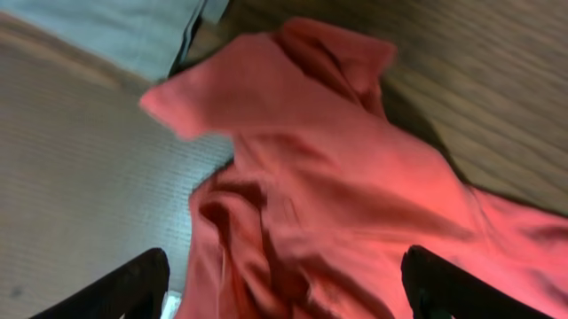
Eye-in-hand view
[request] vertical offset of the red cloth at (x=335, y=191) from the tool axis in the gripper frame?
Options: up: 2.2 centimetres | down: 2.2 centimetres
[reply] down: 2.2 centimetres
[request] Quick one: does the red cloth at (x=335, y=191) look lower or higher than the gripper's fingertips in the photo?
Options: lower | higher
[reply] higher
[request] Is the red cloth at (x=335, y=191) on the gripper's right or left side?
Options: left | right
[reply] right
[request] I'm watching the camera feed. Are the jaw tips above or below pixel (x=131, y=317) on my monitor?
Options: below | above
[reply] above
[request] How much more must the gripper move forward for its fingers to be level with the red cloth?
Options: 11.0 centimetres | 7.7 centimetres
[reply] 7.7 centimetres
